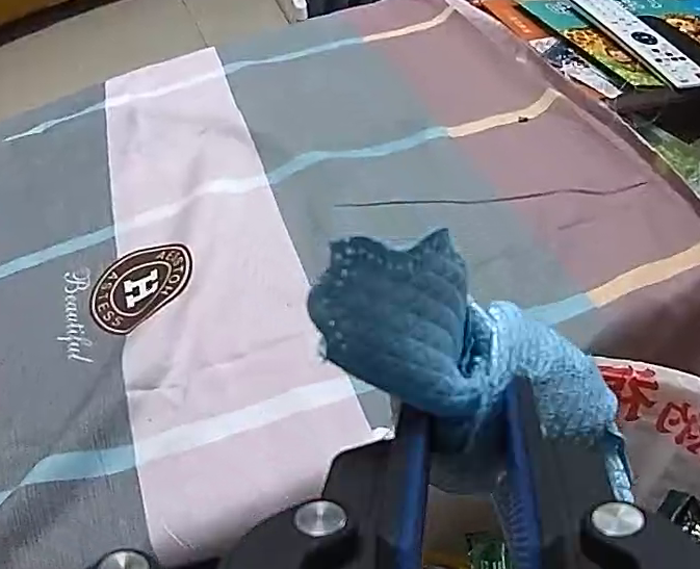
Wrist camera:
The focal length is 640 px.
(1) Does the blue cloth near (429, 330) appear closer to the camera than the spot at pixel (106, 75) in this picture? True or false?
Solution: true
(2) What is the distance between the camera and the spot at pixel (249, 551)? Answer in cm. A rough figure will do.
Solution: About 8 cm.
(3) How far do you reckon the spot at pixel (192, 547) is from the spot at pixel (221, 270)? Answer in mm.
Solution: 190 mm or so.
